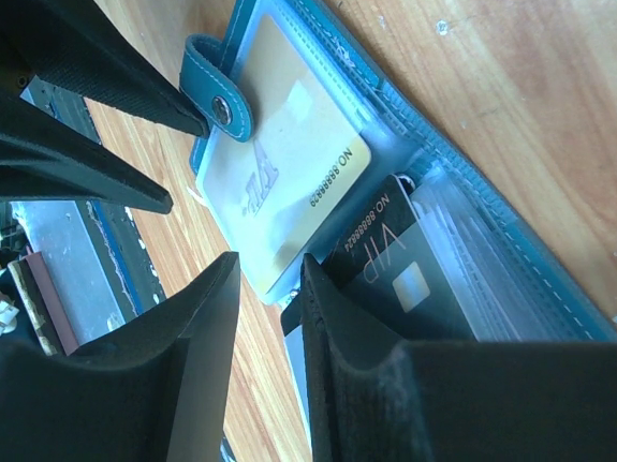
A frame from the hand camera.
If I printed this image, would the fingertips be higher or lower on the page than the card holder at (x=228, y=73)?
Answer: Lower
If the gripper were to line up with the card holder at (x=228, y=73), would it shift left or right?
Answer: Left
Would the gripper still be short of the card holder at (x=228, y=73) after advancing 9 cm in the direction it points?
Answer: No
